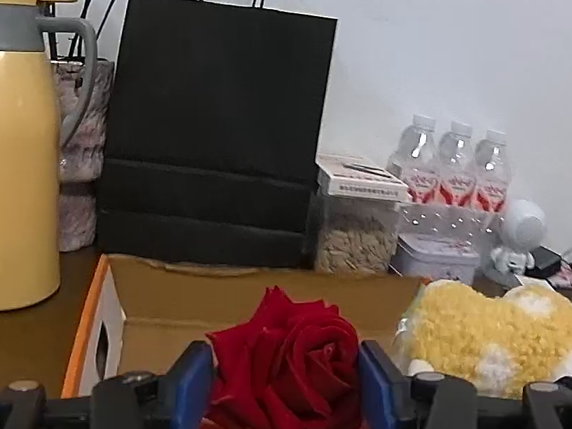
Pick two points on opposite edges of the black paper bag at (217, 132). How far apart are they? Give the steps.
True size ~ 25.2 cm
Opposite edges: (107, 118), (316, 146)
Apparent size = sqrt((316 - 107)**2 + (146 - 118)**2) = 211 px
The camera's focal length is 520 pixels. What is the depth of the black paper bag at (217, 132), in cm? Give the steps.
Depth = focal length * true size / apparent size = 520 * 25.2 / 211 = 62.1 cm
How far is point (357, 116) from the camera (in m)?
0.72
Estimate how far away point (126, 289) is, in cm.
47.4
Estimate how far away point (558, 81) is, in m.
0.74
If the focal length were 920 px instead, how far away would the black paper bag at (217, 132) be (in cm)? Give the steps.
Depth = focal length * true size / apparent size = 920 * 25.2 / 211 = 109.9 cm
